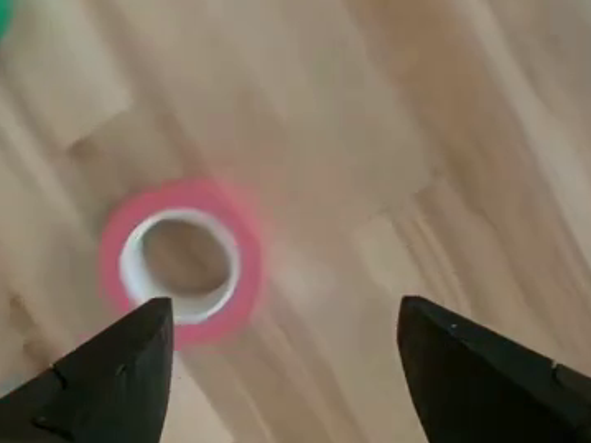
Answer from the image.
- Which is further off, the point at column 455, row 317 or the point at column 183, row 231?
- the point at column 183, row 231
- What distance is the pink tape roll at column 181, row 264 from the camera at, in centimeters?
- 22.0 centimetres
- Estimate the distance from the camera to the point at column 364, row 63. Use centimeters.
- 20.9 centimetres
